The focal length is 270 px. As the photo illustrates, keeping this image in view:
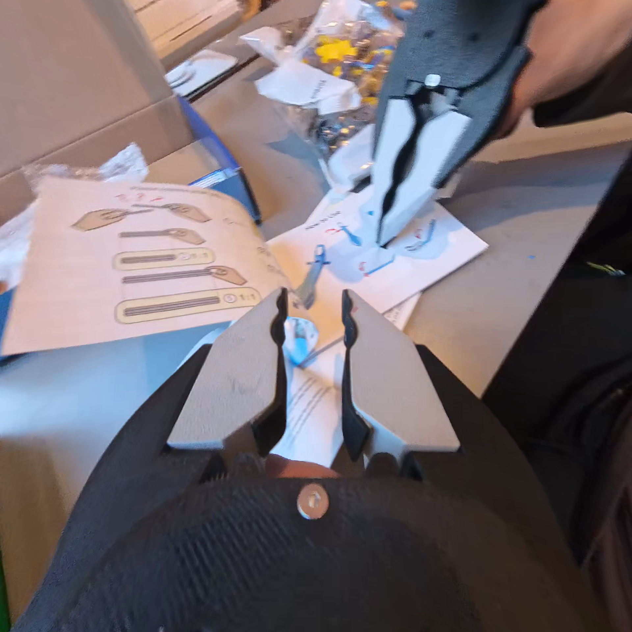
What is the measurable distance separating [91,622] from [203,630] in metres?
0.016

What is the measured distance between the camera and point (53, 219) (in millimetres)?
170

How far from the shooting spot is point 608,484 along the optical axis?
0.193 m

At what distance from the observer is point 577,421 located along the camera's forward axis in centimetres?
22.7

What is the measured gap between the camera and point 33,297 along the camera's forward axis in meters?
0.135

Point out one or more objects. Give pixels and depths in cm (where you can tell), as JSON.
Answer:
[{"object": "open booklet page", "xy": [137, 260], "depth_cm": 16.6}, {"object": "small clear-blue scrap", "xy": [301, 338]}, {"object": "cardboard box", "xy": [85, 85], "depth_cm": 32.0}]

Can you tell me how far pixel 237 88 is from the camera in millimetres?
454

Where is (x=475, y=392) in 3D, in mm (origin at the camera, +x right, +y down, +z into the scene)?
(108, 52, 180)

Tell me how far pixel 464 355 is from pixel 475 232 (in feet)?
0.388

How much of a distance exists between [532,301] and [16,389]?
1.474 feet

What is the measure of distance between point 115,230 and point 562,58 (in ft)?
0.971

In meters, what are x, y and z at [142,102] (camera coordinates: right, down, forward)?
(-0.225, -0.277, 0.344)

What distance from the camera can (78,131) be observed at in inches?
13.18

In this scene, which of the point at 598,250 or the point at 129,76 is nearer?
the point at 129,76

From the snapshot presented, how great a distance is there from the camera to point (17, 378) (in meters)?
0.251

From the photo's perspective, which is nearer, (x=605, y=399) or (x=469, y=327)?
(x=469, y=327)

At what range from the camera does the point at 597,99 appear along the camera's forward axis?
0.184m

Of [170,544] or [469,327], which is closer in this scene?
[170,544]
